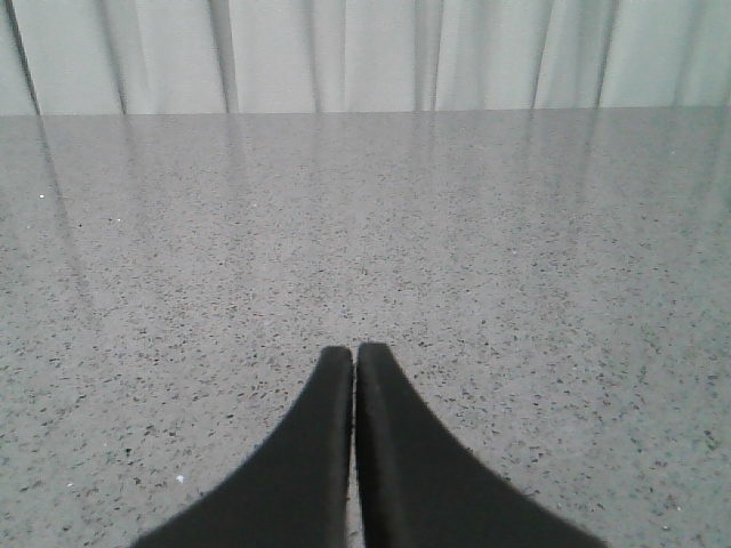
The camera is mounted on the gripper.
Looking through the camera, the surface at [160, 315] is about 31.1 centimeters away.
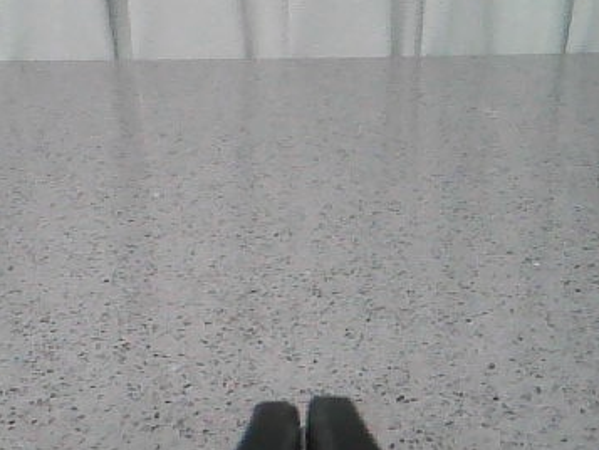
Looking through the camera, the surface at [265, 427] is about 10.8 centimeters away.
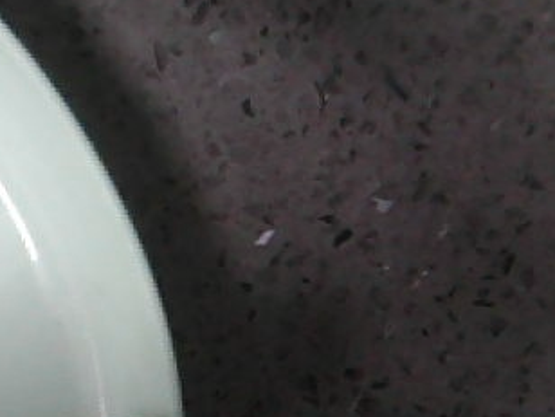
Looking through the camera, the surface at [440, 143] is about 14.0 centimeters away.
